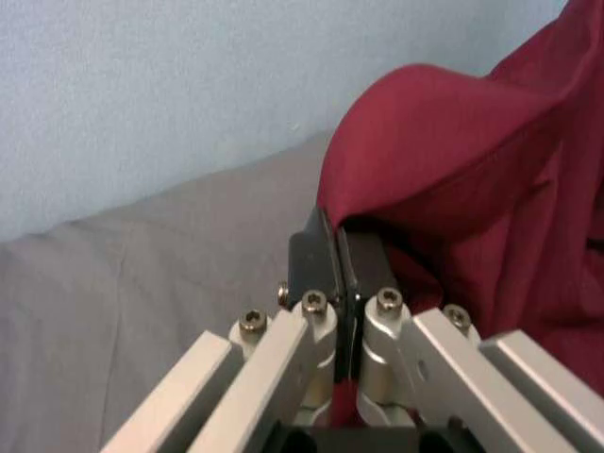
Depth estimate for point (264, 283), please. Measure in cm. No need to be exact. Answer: About 27 cm.
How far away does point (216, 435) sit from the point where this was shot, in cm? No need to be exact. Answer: About 6 cm.
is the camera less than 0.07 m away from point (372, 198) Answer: Nope.
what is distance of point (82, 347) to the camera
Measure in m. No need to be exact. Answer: About 0.25 m.
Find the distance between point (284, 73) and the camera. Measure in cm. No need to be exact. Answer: About 45 cm.
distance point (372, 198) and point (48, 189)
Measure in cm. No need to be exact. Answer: About 48 cm.
